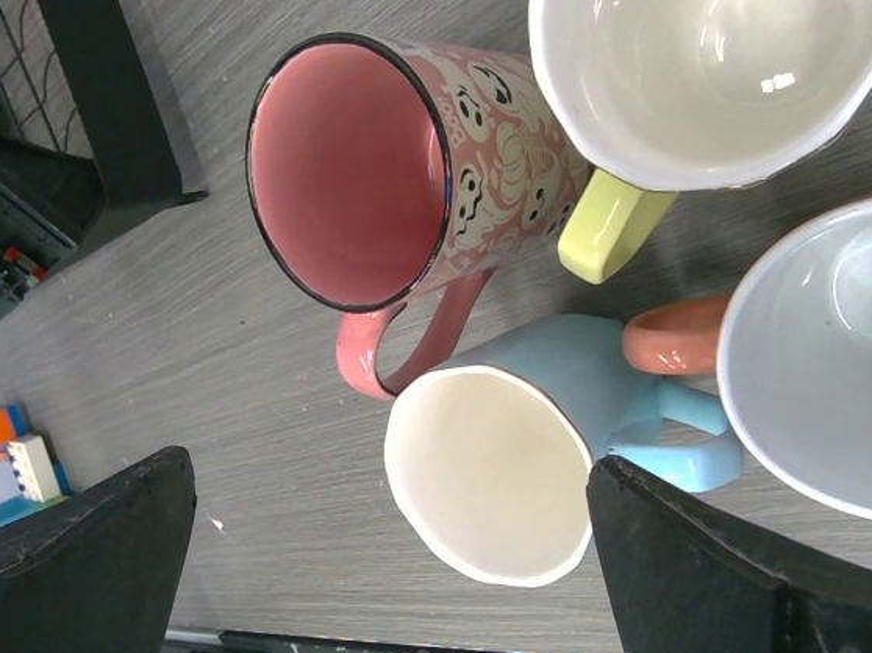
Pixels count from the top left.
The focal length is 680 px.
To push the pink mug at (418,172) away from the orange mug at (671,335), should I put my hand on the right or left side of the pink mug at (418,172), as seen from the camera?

right

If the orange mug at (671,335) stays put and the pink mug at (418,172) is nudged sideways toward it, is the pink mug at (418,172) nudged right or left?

right

